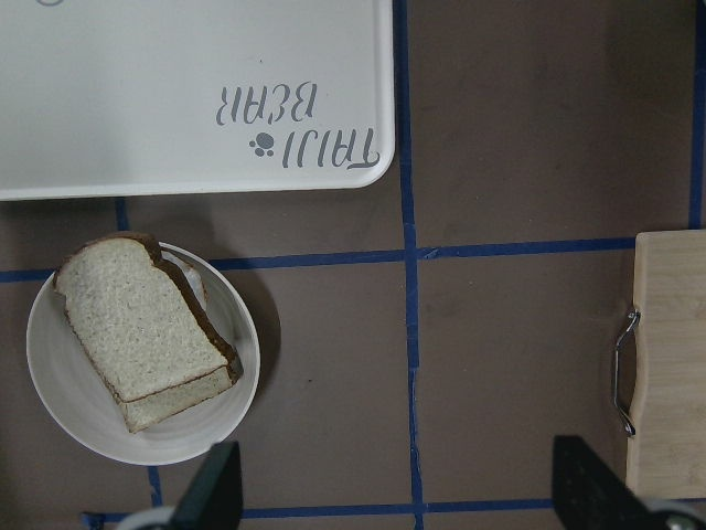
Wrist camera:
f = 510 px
Input: camera to point (567, 171) distance pls
In metres, please. Answer in a sentence.
Output: I'd say 0.422 m.
Input: Camera distance of point (354, 56), in metres? Tell me briefly.
Output: Roughly 0.409 m from the viewpoint.
Input: What is the depth value of point (102, 169), in metres? Tell me briefly.
Output: 0.428 m from the camera.
Input: In this photo, does point (102, 349) lie less than 1 m from the point the shot was taken from?
Output: Yes.
Input: If you measured straight from point (91, 28) to point (13, 300) with a ruler, what would you get, in metres? Tell me briefly.
Output: Just about 0.246 m.
Input: Give me the direct distance from point (102, 169) to point (354, 56). In metres, please. Tell me briefly.
Output: Just about 0.230 m.
